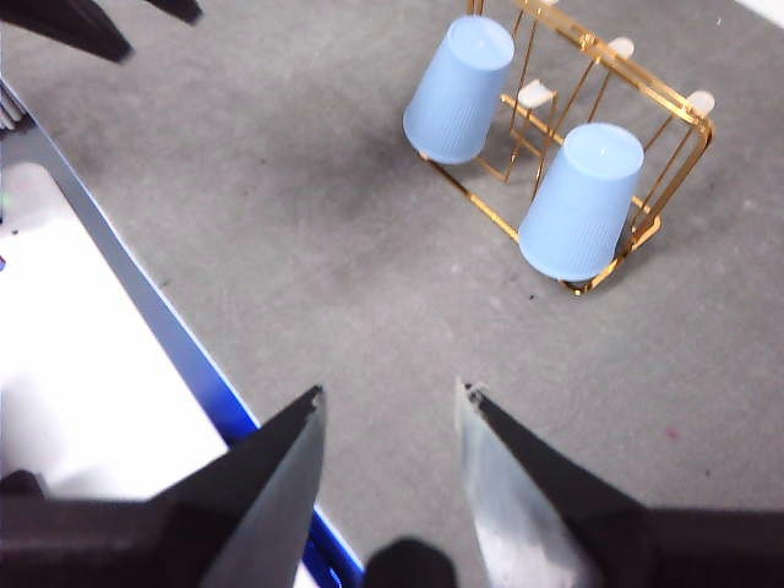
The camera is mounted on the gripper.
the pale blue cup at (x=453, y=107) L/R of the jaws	right
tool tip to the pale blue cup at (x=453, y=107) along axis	37 cm
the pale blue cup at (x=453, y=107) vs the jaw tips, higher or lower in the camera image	higher
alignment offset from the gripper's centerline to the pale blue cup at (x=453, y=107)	right: 4 cm, then up: 5 cm
